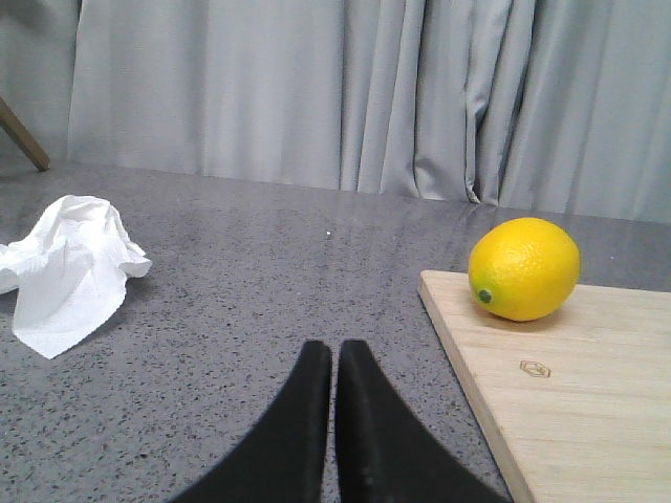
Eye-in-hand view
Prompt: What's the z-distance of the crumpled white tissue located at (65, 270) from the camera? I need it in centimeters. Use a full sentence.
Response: Relative to the camera, the crumpled white tissue located at (65, 270) sits at a depth of 34.2 cm.

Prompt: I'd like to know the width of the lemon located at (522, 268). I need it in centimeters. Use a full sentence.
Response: Side to side, the width of the lemon located at (522, 268) is about 7.1 cm.

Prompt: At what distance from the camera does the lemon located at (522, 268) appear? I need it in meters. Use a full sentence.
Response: Seen from the camera, the lemon located at (522, 268) lies at a depth of 0.327 m.

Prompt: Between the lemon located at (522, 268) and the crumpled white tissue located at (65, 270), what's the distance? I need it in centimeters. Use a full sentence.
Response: Between the lemon located at (522, 268) and the crumpled white tissue located at (65, 270), the distance is 29.5 cm.

